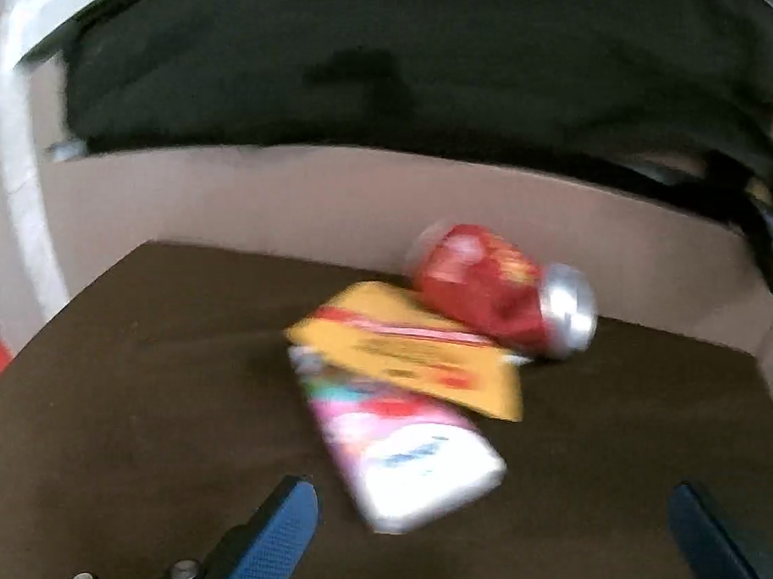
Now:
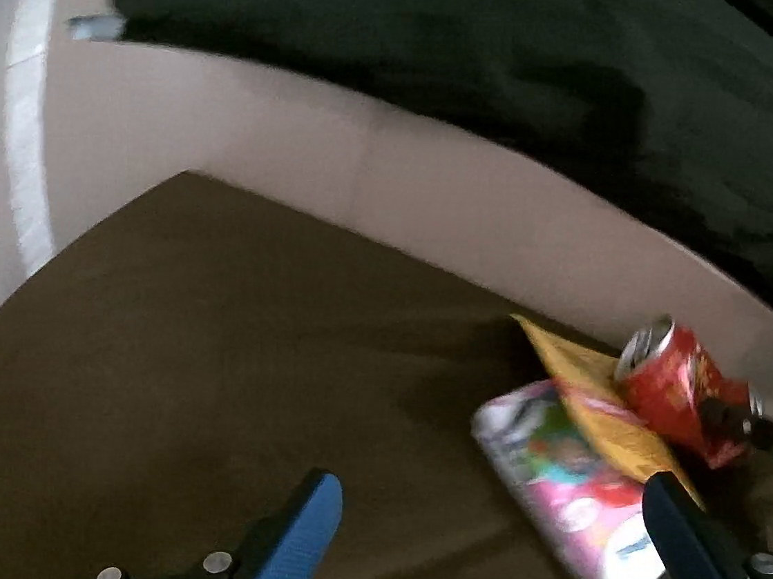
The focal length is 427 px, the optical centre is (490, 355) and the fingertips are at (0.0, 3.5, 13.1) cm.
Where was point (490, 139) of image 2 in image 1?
[318, 144]
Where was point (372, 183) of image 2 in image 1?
[267, 209]
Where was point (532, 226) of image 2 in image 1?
[377, 201]
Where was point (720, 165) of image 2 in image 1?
[499, 76]
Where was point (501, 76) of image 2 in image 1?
[293, 93]
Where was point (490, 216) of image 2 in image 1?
[345, 205]
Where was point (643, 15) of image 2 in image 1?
out of view
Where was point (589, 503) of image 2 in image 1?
[367, 417]
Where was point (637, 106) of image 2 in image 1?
[392, 65]
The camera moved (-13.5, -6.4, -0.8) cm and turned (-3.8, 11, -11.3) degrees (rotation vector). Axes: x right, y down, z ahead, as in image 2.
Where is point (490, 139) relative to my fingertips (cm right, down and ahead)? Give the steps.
In image 1: (318, 144)
Lens distortion: too large to triangulate
Estimated depth: about 23.3 cm
Right of the camera: about 0.0 cm
Down from the camera: about -13.0 cm
From the fingertips = (right, down, depth) - fingertips = (0.0, -13.0, 23.3) - (0.0, 3.5, 13.1) = (0.0, -16.5, 10.2) cm
Is that point where the fingertips would close? no
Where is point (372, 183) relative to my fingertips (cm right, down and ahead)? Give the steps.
In image 1: (267, 209)
Lens distortion: too large to triangulate
Estimated depth: about 26.2 cm
Right of the camera: about -7.9 cm
Down from the camera: about -11.6 cm
From the fingertips = (right, down, depth) - fingertips = (-7.9, -11.6, 26.2) - (0.0, 3.5, 13.1) = (-7.9, -15.1, 13.1) cm
Is that point where the fingertips would close? no
